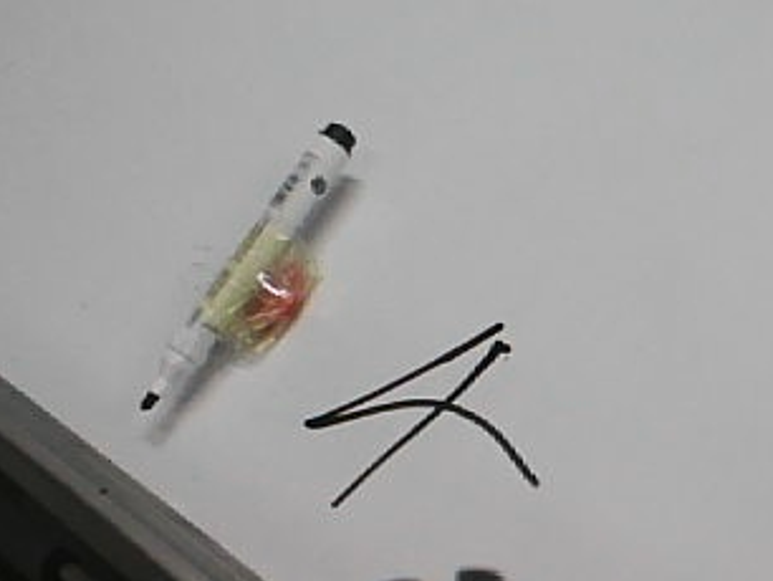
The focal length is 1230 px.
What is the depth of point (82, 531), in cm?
48.3
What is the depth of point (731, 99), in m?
0.435
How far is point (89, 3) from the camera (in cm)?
62.5
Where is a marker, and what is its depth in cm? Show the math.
Position in the image: (258, 291)
Edges: (231, 259), (299, 307)
Size in the image = √((299 − 231)² + (307 − 259)²) = 83 px
True size ≈ 3.1 cm
Distance = focal length × true size / size in the image = 1230 × 3.1 / 83 = 45.9 cm
